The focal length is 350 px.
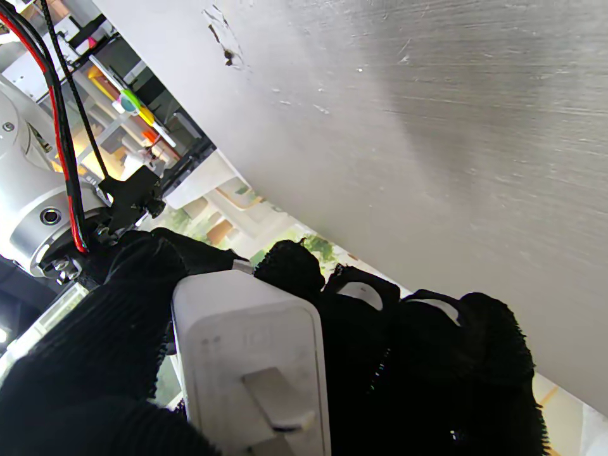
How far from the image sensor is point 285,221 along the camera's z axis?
0.867 m

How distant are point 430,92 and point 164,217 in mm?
1066

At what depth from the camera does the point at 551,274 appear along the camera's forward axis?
0.264m

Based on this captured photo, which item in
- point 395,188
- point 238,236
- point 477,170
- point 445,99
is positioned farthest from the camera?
point 238,236

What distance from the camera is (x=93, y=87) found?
245.4 cm

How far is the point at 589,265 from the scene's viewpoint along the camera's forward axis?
0.226m

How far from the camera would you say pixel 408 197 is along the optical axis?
0.342 m

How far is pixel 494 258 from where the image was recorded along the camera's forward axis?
309 mm

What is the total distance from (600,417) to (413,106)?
422 mm

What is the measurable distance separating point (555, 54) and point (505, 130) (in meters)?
0.051

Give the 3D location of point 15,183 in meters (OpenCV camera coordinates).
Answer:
(-0.189, -0.029, 0.214)

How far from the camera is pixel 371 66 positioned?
238 mm

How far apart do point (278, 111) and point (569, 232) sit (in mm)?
316

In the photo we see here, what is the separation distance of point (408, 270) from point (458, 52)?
1.247 feet

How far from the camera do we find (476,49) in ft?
0.567

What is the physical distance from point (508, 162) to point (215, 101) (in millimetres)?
503

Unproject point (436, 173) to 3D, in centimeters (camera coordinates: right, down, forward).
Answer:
(10.2, -4.1, 27.7)

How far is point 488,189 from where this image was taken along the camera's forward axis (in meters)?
0.244

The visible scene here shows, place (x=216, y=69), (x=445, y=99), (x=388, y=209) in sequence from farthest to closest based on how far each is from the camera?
(x=216, y=69) > (x=388, y=209) > (x=445, y=99)

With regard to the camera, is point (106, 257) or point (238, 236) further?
point (238, 236)

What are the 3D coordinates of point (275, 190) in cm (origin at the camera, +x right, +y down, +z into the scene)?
(-6.6, -8.5, 79.6)

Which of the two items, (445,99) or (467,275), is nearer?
(445,99)
